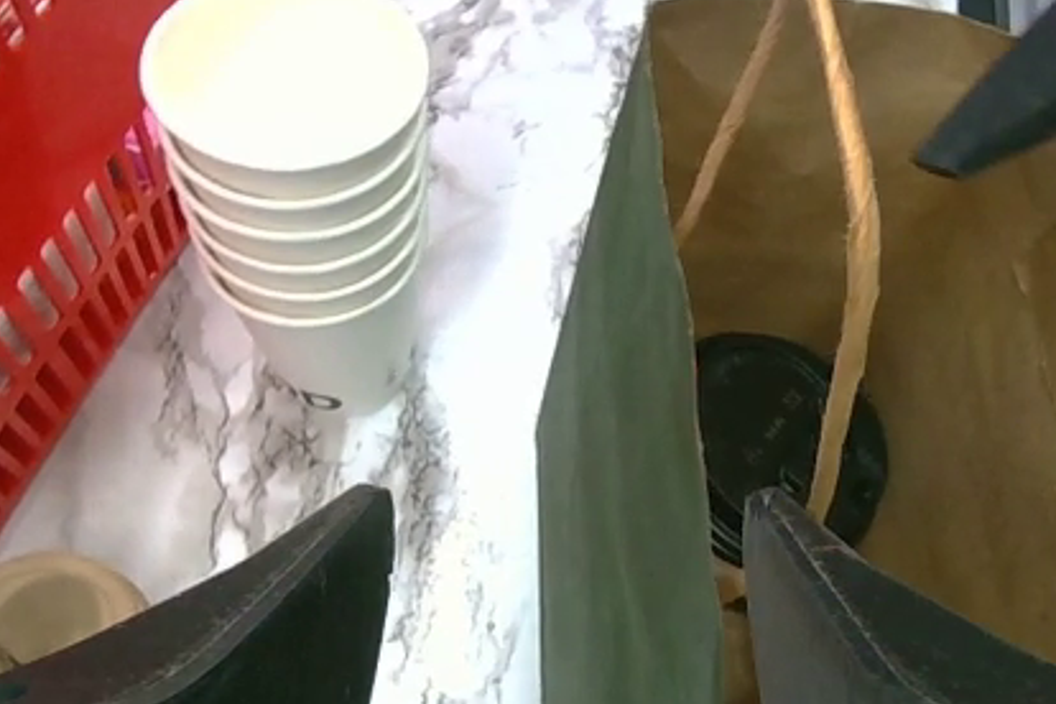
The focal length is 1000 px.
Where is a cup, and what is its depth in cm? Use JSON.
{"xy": [286, 72], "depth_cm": 32.0}
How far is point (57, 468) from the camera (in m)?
0.451
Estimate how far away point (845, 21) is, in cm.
25.0
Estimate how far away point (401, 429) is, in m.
0.478
